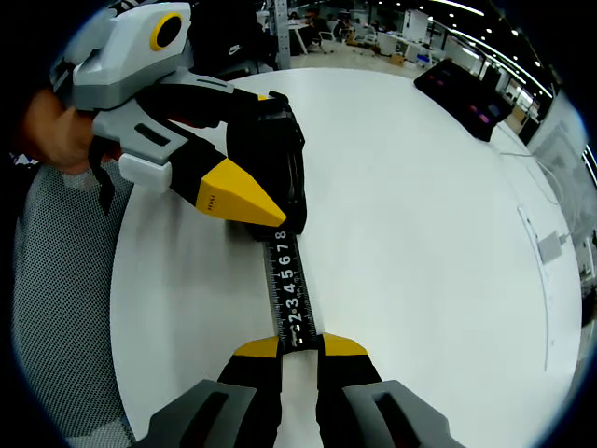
the black tape measure located at (289,296) est. width: 0.023 m.
